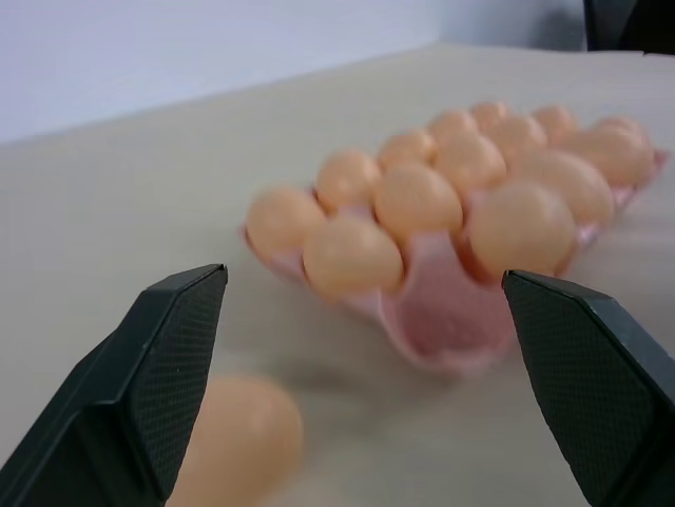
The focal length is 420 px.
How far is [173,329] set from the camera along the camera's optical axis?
0.070 m

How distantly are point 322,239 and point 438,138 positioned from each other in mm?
117

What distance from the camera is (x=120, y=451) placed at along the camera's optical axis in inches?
2.32

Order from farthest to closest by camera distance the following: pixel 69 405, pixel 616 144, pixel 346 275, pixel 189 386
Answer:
1. pixel 616 144
2. pixel 346 275
3. pixel 189 386
4. pixel 69 405

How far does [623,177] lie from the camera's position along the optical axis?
0.205 metres

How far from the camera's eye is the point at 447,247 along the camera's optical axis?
0.166 meters

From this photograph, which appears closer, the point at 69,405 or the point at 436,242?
the point at 69,405

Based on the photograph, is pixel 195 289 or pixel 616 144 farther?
pixel 616 144

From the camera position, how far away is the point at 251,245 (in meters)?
0.205

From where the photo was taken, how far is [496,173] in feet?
0.676

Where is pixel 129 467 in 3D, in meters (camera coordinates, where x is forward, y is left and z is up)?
(0.061, 0.031, -0.031)

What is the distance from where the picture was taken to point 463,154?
0.702ft

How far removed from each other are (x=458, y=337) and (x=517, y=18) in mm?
985

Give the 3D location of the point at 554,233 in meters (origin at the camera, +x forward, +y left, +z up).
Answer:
(0.152, -0.081, 0.008)

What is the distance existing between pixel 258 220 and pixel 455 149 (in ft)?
0.355

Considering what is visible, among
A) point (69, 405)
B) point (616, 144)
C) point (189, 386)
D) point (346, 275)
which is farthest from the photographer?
point (616, 144)

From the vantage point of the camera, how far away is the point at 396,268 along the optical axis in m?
0.162

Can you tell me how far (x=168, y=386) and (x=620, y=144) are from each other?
235 millimetres

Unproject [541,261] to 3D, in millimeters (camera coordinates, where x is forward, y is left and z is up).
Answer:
(153, -76, -2)

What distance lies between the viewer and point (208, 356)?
8.9 cm

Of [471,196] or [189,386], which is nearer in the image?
[189,386]

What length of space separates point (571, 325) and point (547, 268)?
84 millimetres
